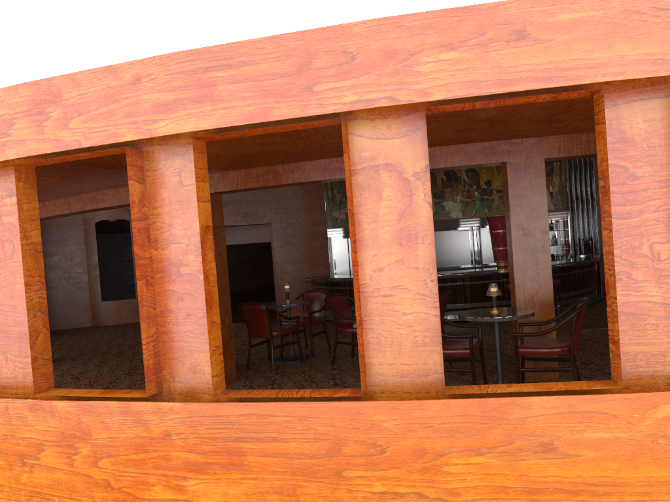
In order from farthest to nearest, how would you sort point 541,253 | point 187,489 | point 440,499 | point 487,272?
point 487,272 → point 541,253 → point 187,489 → point 440,499

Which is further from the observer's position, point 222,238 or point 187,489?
point 222,238

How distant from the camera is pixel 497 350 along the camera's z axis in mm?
4987

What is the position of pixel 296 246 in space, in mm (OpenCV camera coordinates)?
(-953, -323, 14449)

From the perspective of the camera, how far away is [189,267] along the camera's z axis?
3.39 meters

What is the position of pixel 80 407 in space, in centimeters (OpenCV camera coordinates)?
(-149, 87, 341)

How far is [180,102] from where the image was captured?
3107mm

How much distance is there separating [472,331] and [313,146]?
22.8ft

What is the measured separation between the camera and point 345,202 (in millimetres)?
14763

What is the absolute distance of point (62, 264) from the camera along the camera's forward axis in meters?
12.7

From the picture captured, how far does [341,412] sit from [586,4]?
2285 millimetres

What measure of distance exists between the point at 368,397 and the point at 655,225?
1714 millimetres

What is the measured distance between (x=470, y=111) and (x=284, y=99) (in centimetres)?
158

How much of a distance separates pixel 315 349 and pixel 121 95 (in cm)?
524

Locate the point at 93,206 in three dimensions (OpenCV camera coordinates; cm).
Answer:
(-289, -63, 695)

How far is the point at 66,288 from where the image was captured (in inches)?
502

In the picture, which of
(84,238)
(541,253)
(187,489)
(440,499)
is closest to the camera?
(440,499)

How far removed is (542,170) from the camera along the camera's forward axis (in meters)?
5.33

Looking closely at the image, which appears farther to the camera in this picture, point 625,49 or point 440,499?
point 440,499

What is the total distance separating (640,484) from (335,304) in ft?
14.7

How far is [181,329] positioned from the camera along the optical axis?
3422 millimetres

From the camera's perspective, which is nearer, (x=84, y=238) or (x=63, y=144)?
(x=63, y=144)

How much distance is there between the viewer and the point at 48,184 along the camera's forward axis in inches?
236
